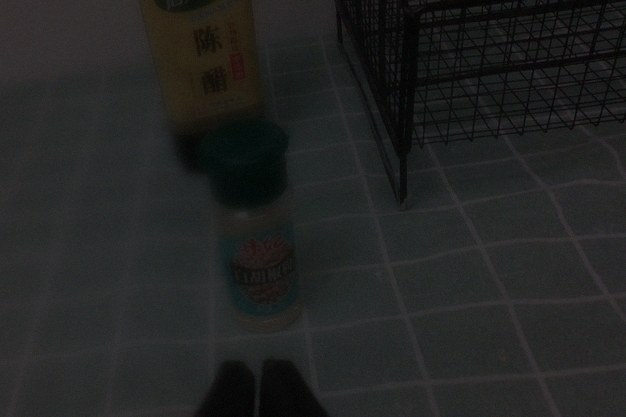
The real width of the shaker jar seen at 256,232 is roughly 3.5 centimeters.
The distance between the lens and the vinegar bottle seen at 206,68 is 37.2 centimeters.
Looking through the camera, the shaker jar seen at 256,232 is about 26.9 centimeters away.
